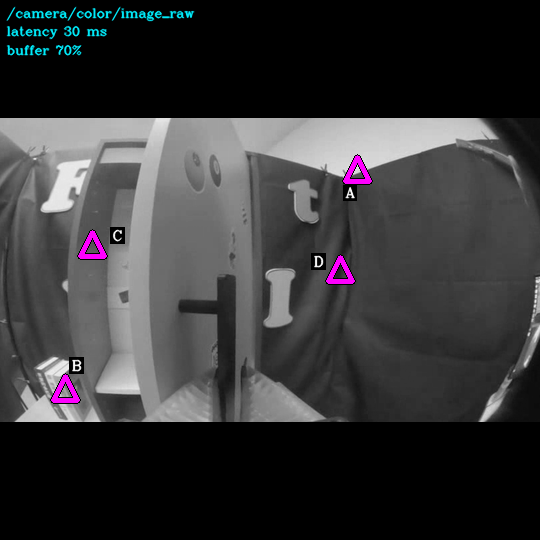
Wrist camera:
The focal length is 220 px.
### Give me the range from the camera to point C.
Approximately 375 mm.

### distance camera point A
Approximately 1280 mm.

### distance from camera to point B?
Approximately 343 mm.

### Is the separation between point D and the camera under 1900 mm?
Yes.

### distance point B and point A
Approximately 1965 mm.

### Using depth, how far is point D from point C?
Approximately 1136 mm.

